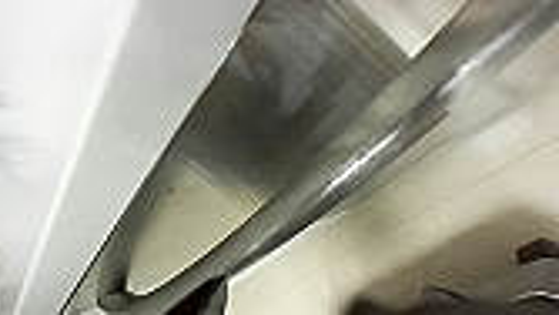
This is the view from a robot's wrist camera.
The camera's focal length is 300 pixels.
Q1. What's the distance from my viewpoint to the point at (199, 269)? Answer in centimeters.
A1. 17.8

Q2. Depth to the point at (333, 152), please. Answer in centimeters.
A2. 14.1

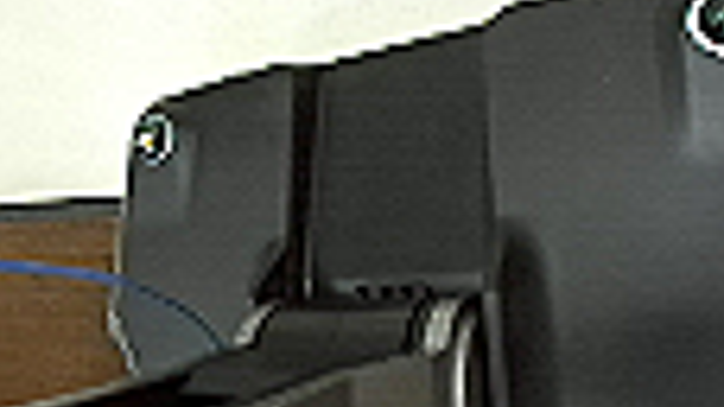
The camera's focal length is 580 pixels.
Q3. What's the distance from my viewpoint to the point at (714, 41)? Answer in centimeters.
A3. 38.6

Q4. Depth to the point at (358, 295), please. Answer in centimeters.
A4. 51.4

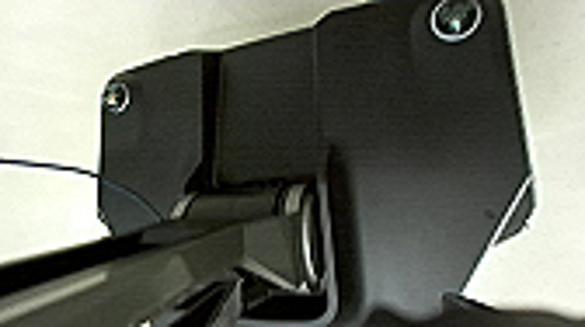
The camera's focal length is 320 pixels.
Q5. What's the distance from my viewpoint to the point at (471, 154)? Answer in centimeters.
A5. 36.0

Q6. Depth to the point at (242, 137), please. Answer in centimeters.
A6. 49.7

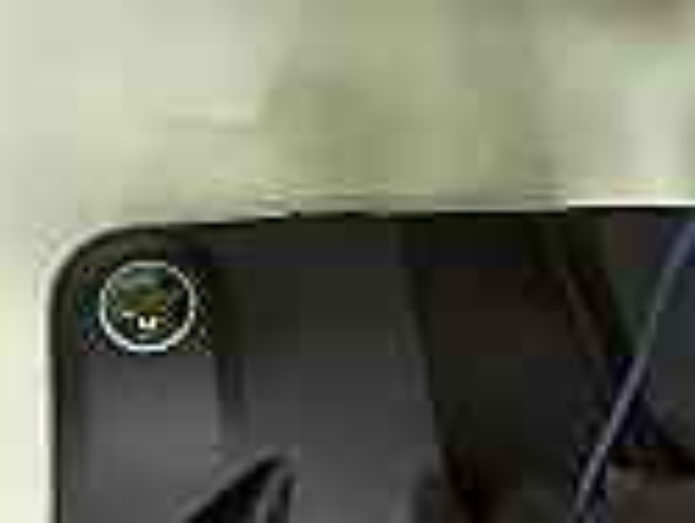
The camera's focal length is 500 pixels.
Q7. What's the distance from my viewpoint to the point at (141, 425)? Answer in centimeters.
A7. 28.8

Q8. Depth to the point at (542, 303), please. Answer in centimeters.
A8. 43.5

